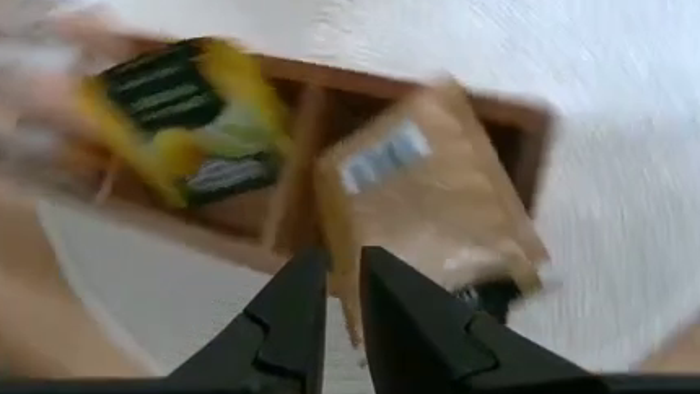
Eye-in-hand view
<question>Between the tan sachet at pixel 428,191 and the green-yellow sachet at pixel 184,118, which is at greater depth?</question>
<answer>My answer is the green-yellow sachet.</answer>
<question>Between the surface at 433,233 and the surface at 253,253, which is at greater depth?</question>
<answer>My answer is the surface at 253,253.</answer>
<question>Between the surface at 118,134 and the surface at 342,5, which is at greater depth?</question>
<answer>My answer is the surface at 342,5.</answer>
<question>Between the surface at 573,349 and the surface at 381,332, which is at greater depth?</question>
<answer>My answer is the surface at 573,349.</answer>
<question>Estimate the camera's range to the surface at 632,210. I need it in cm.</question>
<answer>I'd say 20.6 cm.</answer>
